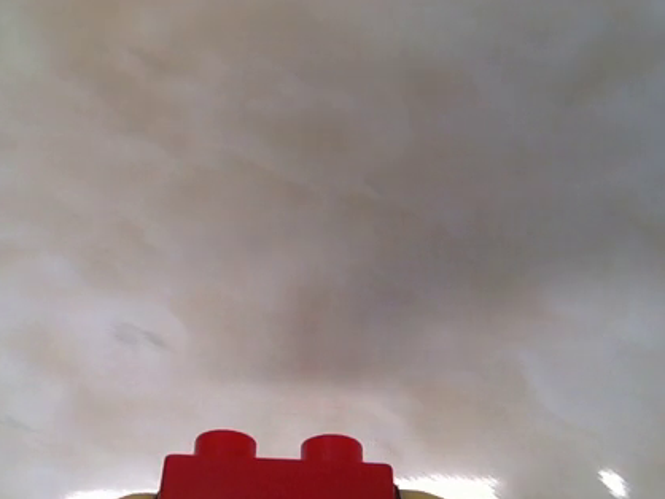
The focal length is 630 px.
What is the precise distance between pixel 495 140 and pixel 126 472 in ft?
0.434

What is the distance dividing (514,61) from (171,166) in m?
0.087

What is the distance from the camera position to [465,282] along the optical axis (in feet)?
0.516

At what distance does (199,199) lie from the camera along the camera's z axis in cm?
16.1

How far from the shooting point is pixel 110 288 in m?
0.165

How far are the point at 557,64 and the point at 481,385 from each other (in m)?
0.078

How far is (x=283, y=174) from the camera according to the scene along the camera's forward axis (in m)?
0.159

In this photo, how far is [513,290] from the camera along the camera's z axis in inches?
6.16

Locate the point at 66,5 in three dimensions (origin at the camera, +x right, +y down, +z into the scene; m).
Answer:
(-0.069, -0.063, 0.159)

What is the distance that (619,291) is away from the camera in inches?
6.08

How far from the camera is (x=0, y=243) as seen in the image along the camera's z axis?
167 millimetres

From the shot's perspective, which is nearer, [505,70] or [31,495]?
[505,70]

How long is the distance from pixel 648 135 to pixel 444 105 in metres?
0.046

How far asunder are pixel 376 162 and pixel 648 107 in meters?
0.062

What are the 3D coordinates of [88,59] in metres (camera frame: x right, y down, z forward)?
(-0.063, -0.049, 0.160)

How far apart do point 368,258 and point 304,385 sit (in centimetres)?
3.7

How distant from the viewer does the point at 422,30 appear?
15.3 cm

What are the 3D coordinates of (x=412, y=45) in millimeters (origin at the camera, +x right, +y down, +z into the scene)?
(19, -48, 153)

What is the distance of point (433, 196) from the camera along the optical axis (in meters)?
0.156
